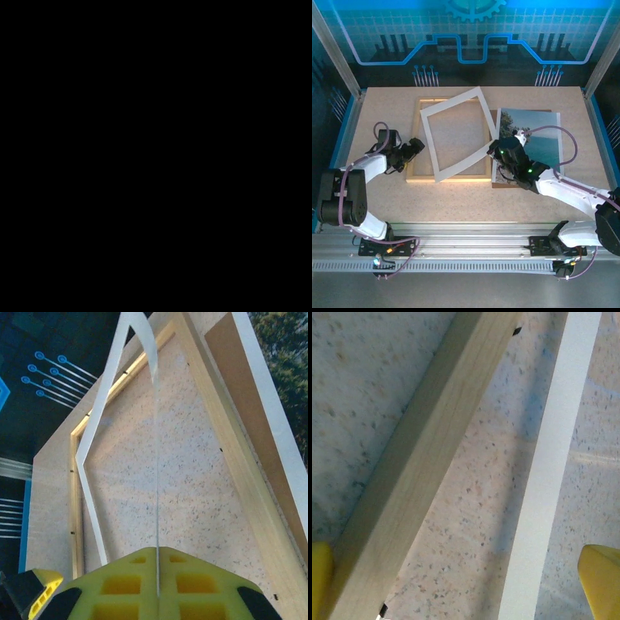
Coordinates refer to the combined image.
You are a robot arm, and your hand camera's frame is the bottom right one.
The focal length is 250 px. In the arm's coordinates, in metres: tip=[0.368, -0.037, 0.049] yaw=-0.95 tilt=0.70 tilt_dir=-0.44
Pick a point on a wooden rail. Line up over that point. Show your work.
Wooden rail: pixel (419, 472)
Going straight down, the gripper lands at: (409, 525)
Error right in the image ≈ -0.003 m
Error up in the image ≈ 0.029 m
Image right, in the arm's axes = (cos(yaw), sin(yaw)) = (cos(-0.95), sin(-0.95)) = (0.582, -0.813)
Image up, in the arm's axes = (-sin(yaw), cos(yaw)) = (0.813, 0.582)
Move = error right × image right + error up × image up = -0.003 × (0.582, -0.813) + 0.029 × (0.813, 0.582) = (0.022, 0.019) m
Goal = tip + move = (0.368, -0.037) + (0.022, 0.019) = (0.390, -0.018) m
Length of the move = √(0.022² + 0.019²) = 0.029 m
Lined up before moving (within 0.02 m)? 0.029 ≥ 0.02, so no
